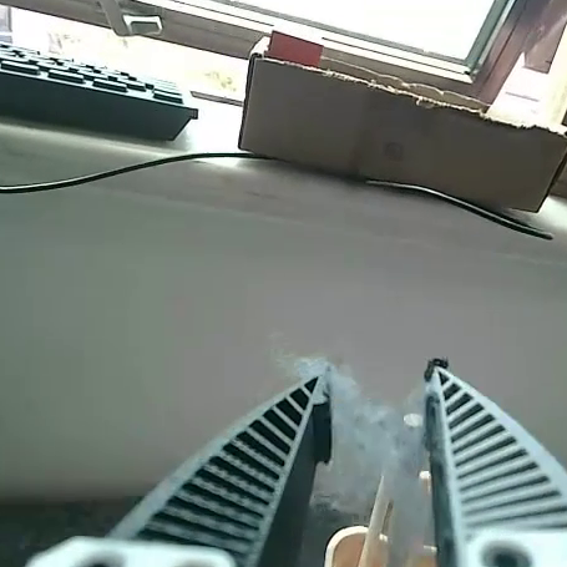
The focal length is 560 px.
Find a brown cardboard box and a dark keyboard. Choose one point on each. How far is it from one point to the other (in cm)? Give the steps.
Brown cardboard box: pixel (403, 135), depth ≈ 30.9 cm
Dark keyboard: pixel (65, 91), depth ≈ 27.4 cm
Offset in the image plane ≈ 16.7 cm
Depth offset = 30.9 − 27.4 = 3.5 cm
Straight-line distance = √(offset in the image plane² + depth offset²) = √(16.7² + 3.5²) = 17.1 cm
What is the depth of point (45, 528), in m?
0.389
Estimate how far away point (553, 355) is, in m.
0.441
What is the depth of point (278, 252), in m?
0.349
